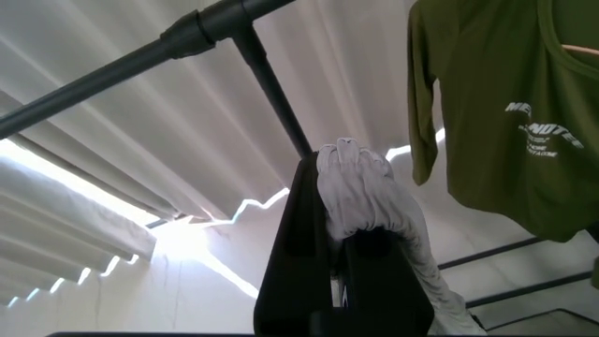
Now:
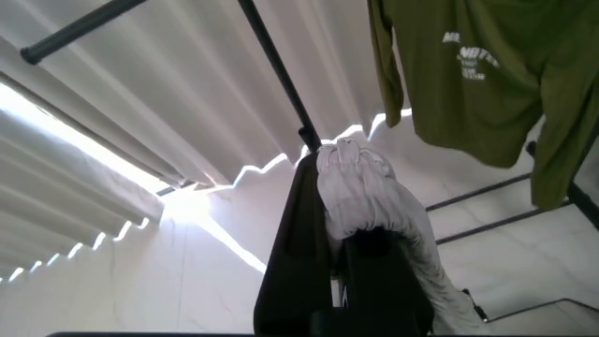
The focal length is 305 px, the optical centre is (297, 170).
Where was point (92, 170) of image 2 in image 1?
[76, 207]
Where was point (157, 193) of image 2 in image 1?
[148, 226]
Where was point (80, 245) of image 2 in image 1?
[63, 281]
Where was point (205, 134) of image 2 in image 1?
[202, 168]
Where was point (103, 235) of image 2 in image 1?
[88, 270]
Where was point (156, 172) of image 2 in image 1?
[148, 207]
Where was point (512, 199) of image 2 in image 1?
[546, 256]
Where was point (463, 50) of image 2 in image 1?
[534, 126]
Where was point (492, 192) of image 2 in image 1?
[523, 245]
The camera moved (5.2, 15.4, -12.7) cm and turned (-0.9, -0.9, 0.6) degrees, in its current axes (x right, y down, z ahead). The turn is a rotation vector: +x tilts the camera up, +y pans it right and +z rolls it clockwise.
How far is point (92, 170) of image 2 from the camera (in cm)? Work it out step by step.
Match in image 1: (76, 207)
Lens distortion: small
Corrected for the turn = (76, 207) rotated by (0.9, 0.9, -0.6) degrees = (84, 204)
Disparity in y = 204 - 170 = 34 px
Pixels from centre = 204 - 170 = 34 px
Depth = (focal length * move down - pixels from centre * move ahead) / disparity = (305 * 15.4 - 34 * (-12.7)) / 34 = (4697 - (-431.8)) / 34 = 5128.8 / 34 = 150.8 cm
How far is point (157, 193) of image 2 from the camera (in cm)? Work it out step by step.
Match in image 1: (148, 226)
Lens distortion: small
Corrected for the turn = (148, 226) rotated by (0.9, 0.9, -0.6) degrees = (155, 222)
Disparity in y = 222 - 193 = 29 px
Pixels from centre = 222 - 170 = 52 px
Depth = (focal length * move down - pixels from centre * move ahead) / disparity = (305 * 15.4 - 52 * (-12.7)) / 29 = (4697 - (-660.4)) / 29 = 5357.4 / 29 = 184.7 cm
